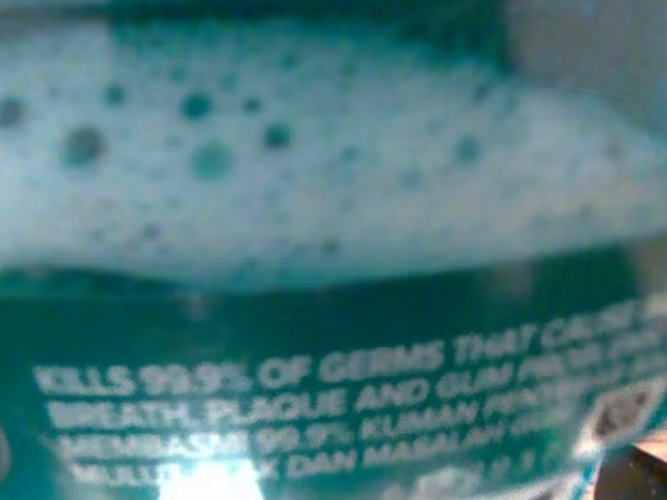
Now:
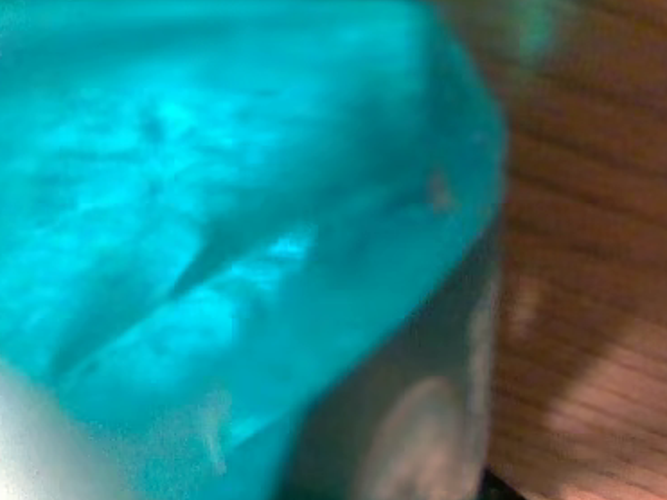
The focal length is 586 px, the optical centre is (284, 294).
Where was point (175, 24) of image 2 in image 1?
out of view
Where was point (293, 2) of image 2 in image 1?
out of view
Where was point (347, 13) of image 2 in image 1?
out of view
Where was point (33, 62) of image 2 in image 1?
out of view
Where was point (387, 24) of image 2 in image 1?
out of view
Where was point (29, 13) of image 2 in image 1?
out of view
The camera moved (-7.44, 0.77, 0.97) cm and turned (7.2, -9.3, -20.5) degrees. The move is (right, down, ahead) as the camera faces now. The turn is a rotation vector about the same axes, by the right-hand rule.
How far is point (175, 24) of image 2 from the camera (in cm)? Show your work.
In image 1: out of view, so can't triangulate
Depth ≈ 6.8 cm
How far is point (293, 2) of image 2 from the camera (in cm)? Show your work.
In image 1: out of view, so can't triangulate
Depth ≈ 6.5 cm
